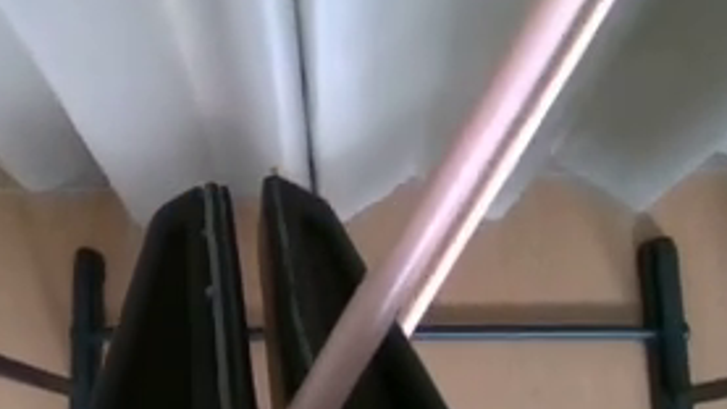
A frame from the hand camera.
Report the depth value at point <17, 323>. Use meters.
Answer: Around 1.158 m.
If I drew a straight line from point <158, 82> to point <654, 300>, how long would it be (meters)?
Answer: Roughly 0.718 m.
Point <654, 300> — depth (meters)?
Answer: It's about 1.183 m away.
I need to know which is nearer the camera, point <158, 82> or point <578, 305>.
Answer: The nearer one is point <158, 82>.
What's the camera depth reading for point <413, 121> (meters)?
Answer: Somewhere near 0.953 m.
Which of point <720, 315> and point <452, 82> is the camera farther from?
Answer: Point <720, 315> is further.
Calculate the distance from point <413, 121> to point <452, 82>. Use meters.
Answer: Somewhere around 0.072 m.
